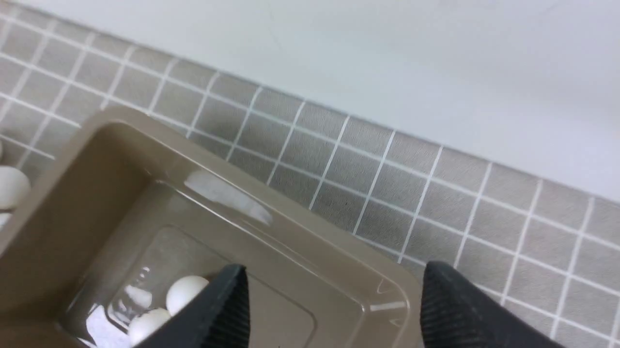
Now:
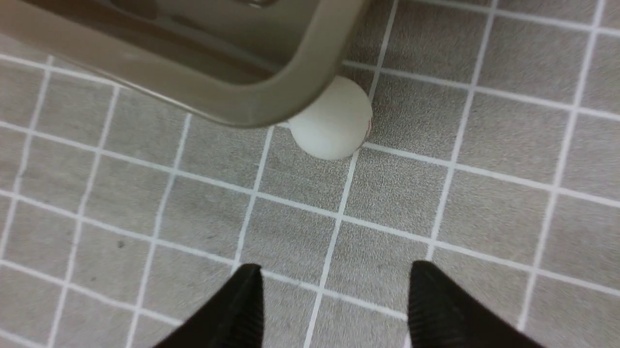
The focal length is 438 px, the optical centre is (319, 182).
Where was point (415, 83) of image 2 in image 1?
out of view
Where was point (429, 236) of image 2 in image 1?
out of view
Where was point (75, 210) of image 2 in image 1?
out of view
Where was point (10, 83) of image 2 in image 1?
out of view
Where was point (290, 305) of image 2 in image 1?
out of view
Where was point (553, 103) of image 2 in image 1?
out of view
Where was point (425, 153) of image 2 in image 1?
out of view
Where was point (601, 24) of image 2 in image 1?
out of view
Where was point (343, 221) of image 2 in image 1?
out of view
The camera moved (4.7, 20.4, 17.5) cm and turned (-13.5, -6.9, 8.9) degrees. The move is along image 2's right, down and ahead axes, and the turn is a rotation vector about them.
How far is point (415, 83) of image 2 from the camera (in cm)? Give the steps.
Match in image 1: out of view, so can't triangulate
Estimated depth ≈ 22.5 cm
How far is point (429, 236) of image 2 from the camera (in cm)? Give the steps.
Match in image 1: out of view, so can't triangulate
Estimated depth ≈ 22.0 cm
